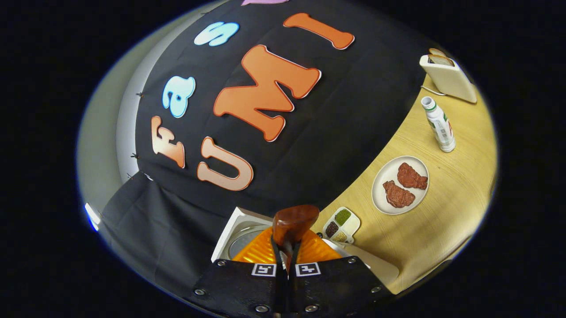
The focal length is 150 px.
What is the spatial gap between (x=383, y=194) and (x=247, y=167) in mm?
571

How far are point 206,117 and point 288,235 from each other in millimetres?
617

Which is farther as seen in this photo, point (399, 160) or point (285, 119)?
point (285, 119)

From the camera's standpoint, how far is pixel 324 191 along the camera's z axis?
0.70 metres

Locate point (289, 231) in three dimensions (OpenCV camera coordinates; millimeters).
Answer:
(4, 52, 84)

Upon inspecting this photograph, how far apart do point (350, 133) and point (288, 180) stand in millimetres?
371

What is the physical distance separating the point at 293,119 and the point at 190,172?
64.7 cm

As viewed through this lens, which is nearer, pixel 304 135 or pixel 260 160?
pixel 304 135

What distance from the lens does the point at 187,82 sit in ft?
1.42

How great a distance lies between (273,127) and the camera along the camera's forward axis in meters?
0.53

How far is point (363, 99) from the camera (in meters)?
0.45

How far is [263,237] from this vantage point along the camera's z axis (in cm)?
10.1

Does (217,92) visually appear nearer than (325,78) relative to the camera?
No

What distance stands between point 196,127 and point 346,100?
2.148ft

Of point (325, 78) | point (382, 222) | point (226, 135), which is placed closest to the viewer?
point (382, 222)

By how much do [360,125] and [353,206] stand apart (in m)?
0.37

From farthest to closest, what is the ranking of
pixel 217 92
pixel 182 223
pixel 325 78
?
pixel 182 223
pixel 217 92
pixel 325 78

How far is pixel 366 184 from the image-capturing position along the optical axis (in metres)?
0.49

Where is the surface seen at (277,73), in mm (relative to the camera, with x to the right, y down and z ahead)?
(-21, -365, 421)

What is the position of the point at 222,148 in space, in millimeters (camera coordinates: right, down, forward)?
(-277, -70, 595)

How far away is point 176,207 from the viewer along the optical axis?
70.9cm

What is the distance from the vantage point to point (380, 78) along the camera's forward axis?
380 millimetres

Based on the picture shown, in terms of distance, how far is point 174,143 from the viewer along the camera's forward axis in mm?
596
